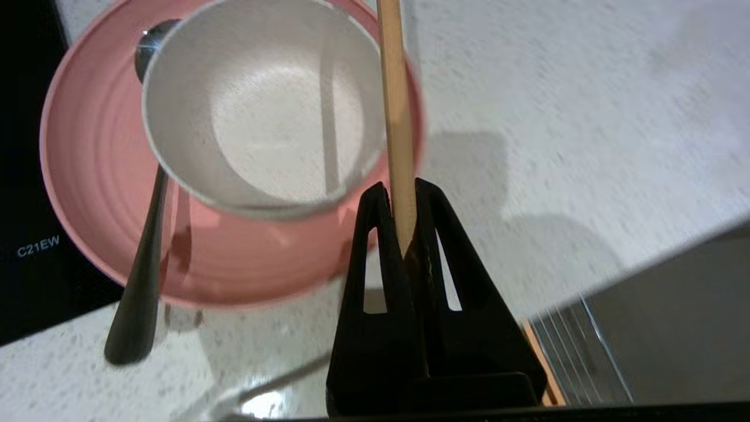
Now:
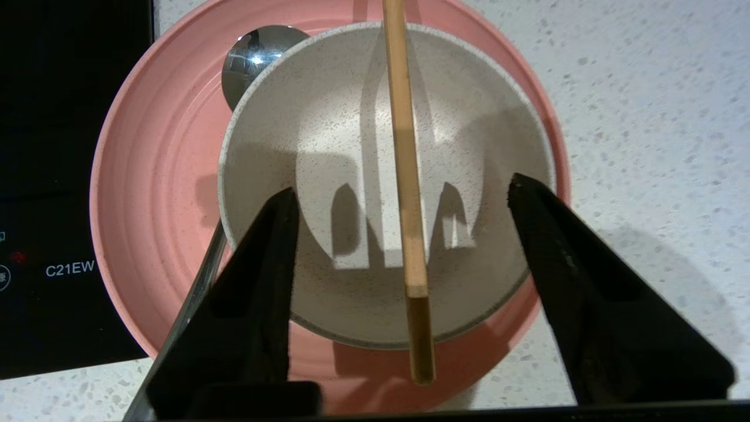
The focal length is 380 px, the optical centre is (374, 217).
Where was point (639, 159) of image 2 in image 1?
[480, 69]
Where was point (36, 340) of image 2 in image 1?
[22, 309]
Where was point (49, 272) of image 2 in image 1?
[21, 252]
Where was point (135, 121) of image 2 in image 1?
[69, 113]
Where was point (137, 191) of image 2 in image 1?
[84, 169]
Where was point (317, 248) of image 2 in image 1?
[243, 183]
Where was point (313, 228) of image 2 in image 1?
[237, 169]
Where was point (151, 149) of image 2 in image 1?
[88, 136]
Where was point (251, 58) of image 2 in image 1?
[155, 46]
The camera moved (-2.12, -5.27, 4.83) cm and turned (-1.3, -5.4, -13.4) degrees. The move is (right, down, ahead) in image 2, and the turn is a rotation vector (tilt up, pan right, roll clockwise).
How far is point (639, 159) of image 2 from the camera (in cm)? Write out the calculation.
Match in image 1: (480, 69)
Lens distortion: small
With the camera's turn undone = (480, 69) rotated by (1.3, 5.4, 13.4) degrees = (555, 88)
Disparity in x = 555 - 639 = -84 px
Pixels from centre = 555 - 374 = 181 px
Depth = (focal length × move right - pixels from centre × move ahead) / disparity = (380 × (-2.12) - 181 × 4.83) / (-84) = (-805.6 - 874.23) / (-84) = -1679.83 / (-84) = 20.0 cm
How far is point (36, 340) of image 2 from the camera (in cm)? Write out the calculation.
Match in image 1: (22, 309)
Lens distortion: small
With the camera's turn undone = (22, 309) rotated by (1.3, 5.4, 13.4) degrees = (75, 220)
Disparity in y = 220 - 340 = -120 px
Pixels from centre = 220 - 217 = 3 px
Depth = (focal length × move down - pixels from centre × move ahead) / disparity = (380 × (-5.27) - 3 × 4.83) / (-120) = (-2002.6 - 14.49) / (-120) = -2017.09 / (-120) = 16.8 cm
